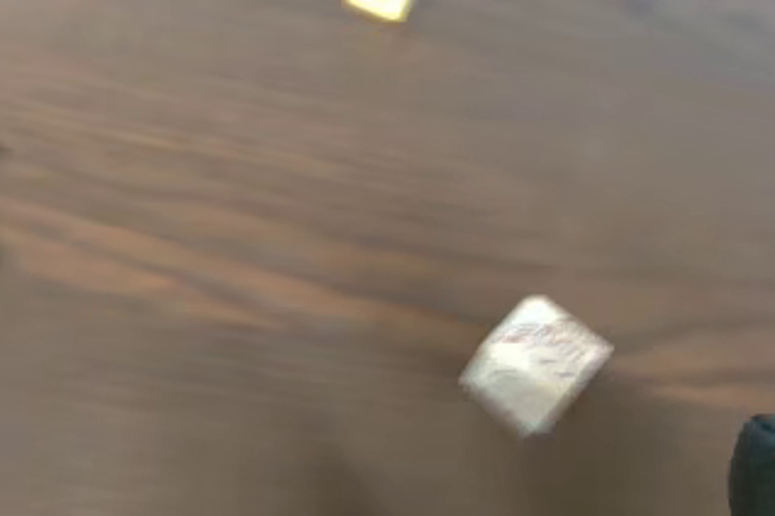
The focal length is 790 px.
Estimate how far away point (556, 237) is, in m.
0.341
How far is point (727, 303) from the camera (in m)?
0.333
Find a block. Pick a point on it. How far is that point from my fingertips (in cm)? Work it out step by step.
Where the fingertips would meet: pixel (332, 483), depth ~ 9.5 cm
Block: pixel (544, 354), depth ~ 26.3 cm
Ahead = object depth - fingertip depth = 26.3 - 9.5 = 16.8 cm
Right of the fingertips ~ 7.0 cm
Down from the fingertips ~ 1.9 cm
Distance = sqrt(ahead**2 + right**2 + down**2) = sqrt(16.8**2 + 7.0**2 + 1.9**2) = 18.3 cm
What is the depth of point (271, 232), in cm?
31.6
